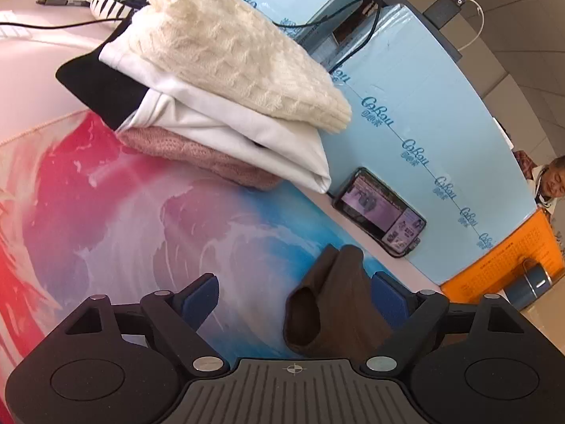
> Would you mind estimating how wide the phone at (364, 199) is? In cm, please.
7.7 cm
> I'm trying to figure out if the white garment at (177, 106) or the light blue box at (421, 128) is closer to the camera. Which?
the white garment
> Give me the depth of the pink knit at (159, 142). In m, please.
0.204 m
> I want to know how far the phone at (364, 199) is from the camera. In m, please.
0.446 m
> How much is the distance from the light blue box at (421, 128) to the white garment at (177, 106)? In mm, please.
337 mm
